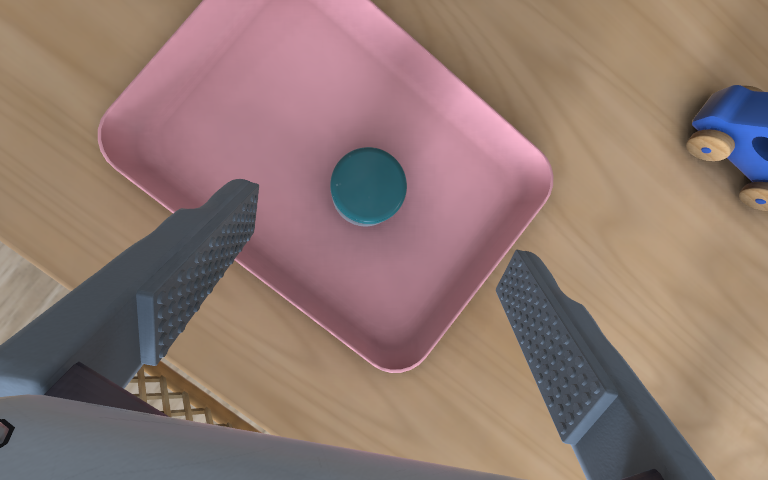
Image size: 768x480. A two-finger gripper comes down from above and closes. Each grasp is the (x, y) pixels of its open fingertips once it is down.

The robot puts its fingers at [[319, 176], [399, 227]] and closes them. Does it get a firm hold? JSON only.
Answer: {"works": true}

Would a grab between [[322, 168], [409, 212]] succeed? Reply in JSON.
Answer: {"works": true}

